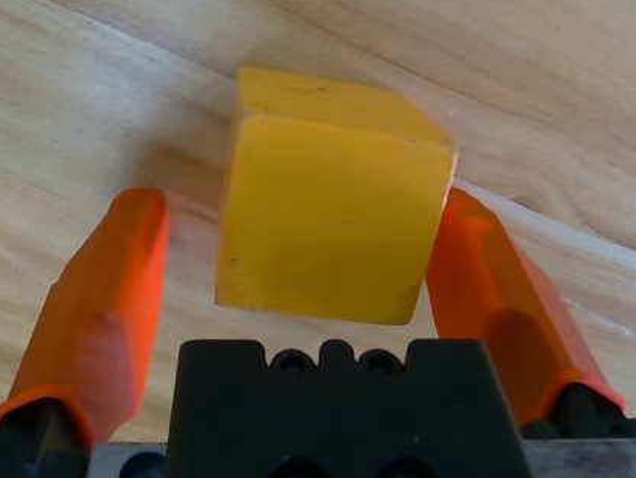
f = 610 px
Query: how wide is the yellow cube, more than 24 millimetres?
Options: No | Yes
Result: Yes
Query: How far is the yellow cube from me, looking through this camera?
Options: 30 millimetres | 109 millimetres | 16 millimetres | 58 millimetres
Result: 109 millimetres
